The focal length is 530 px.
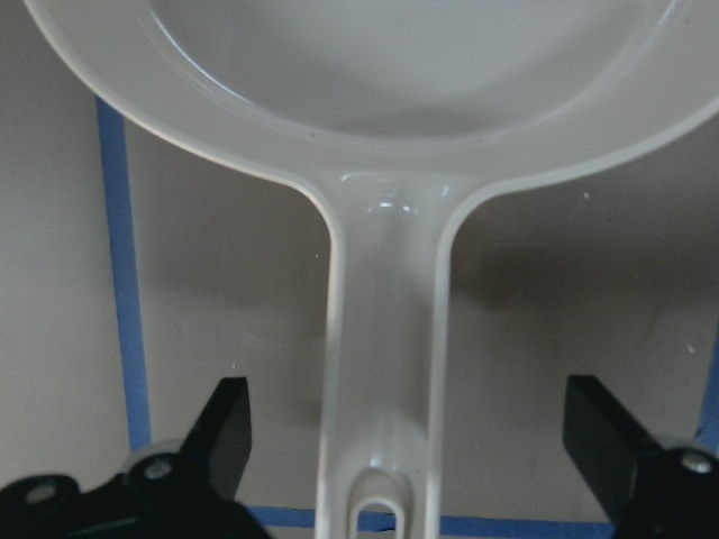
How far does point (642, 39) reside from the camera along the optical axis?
0.176 metres

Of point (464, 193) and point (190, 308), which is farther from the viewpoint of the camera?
point (190, 308)

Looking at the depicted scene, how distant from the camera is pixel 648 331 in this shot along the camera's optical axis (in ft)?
0.673

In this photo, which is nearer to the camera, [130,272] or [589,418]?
[589,418]

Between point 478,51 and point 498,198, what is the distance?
2.05 inches

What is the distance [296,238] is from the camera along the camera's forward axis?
0.658ft

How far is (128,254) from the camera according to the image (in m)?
0.204

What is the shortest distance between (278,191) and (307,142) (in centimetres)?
3.0

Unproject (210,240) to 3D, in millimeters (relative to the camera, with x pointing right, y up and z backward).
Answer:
(-61, 10, -202)

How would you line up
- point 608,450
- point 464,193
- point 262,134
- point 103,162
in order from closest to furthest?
1. point 608,450
2. point 464,193
3. point 262,134
4. point 103,162

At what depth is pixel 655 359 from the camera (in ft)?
0.682

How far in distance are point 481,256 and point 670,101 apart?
0.263ft

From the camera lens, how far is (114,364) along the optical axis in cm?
21.5

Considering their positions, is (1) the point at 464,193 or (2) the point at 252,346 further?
(2) the point at 252,346

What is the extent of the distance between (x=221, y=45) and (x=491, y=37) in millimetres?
93

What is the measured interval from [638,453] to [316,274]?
12.9 cm

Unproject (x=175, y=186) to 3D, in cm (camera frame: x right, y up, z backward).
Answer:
(-7.2, 3.0, -19.8)

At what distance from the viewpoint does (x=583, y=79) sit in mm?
182

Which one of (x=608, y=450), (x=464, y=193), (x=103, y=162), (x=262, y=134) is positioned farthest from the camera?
(x=103, y=162)

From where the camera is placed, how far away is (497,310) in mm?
205

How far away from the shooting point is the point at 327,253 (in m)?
0.202

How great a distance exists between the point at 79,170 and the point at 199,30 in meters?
0.070

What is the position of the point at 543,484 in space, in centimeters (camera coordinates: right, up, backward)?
(7.4, -9.2, -22.2)
